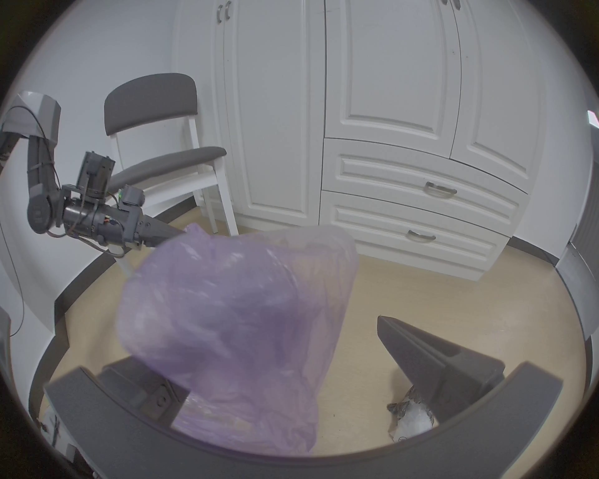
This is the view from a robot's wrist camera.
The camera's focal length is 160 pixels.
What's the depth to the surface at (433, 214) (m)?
0.452 m

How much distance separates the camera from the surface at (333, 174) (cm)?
52.5 cm

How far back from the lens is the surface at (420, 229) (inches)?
19.7 in

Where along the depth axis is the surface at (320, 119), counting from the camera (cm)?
43.5 cm

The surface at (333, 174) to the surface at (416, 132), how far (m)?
0.295 m

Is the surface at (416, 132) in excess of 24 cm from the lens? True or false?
True

